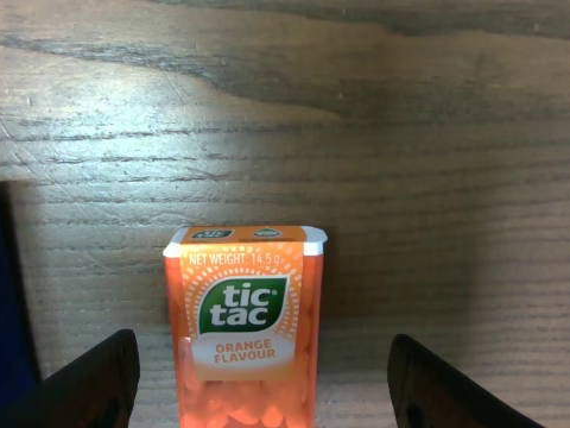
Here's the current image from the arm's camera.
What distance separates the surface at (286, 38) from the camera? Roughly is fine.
Around 9 centimetres.
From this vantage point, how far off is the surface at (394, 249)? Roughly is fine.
Around 11 centimetres.
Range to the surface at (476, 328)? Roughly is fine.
Around 12 centimetres.
